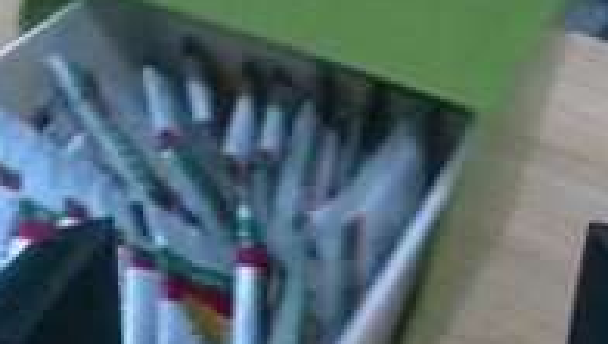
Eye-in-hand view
Q1. Relative to the camera, is the point at [389, 4] farther off than the sachets near [165, 283]? (yes/no)
A1. Yes

Q2. How far apart are the point at [469, 289] and the point at [308, 196] in real space, point to point? Use a full sentence.
A2. The vector from the point at [469, 289] to the point at [308, 196] has a length of 12.3 cm.

Q3. Estimate how far from the lens the point at [308, 196] is. Use a full sentence.
A3. The camera is separated from the point at [308, 196] by 18.9 cm.

